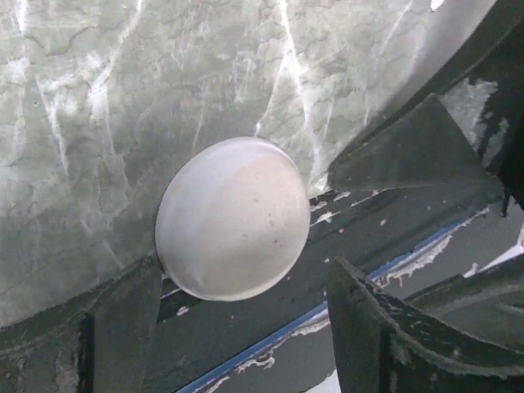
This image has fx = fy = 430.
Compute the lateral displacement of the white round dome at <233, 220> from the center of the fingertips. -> Left 0.2 cm.
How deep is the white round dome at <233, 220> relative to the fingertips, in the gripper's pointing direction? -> Approximately 0.6 cm.
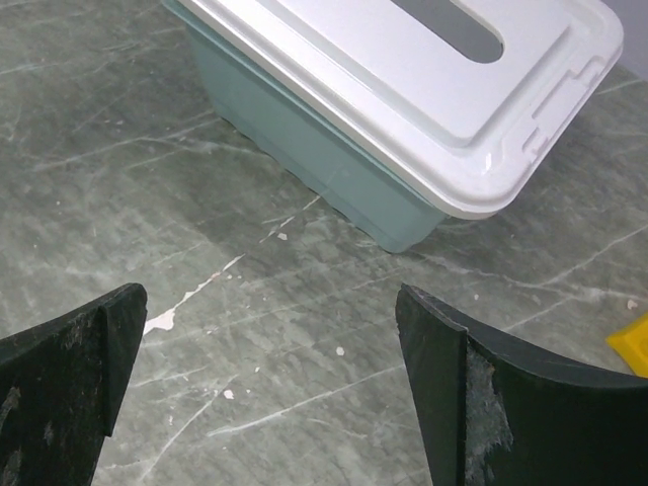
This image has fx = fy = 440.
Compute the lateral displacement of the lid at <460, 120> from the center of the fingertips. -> Right 10.9 cm.
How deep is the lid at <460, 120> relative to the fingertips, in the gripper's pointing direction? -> Approximately 14.3 cm.
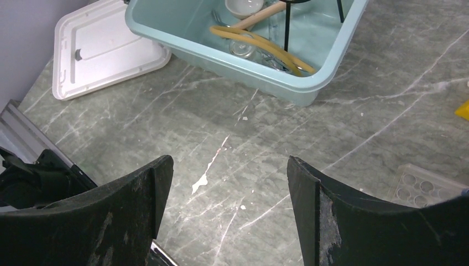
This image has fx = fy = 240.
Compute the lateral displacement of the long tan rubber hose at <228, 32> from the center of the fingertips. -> Left 0.9 cm.
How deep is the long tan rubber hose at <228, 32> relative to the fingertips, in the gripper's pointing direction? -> Approximately 23.3 cm.
